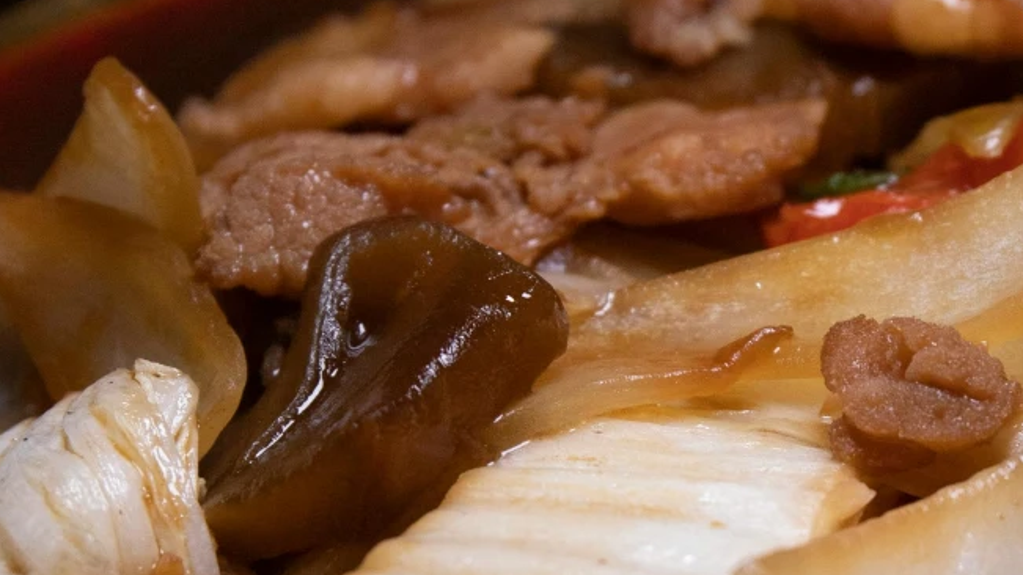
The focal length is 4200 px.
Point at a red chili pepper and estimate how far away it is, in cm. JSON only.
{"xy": [894, 192], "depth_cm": 42.8}
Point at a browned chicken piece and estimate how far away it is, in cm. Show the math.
Pixel: (503, 178)
Edges: (208, 214), (821, 134)
Apparent size = √((821 − 208)² + (214 − 134)²) = 618 px
True size ≈ 6.3 cm
Depth = focal length × true size ÷ apparent size = 4200 × 6.3 ÷ 618 = 42.8 cm
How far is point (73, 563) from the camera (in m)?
0.374
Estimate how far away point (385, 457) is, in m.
0.379
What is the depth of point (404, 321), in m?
0.391
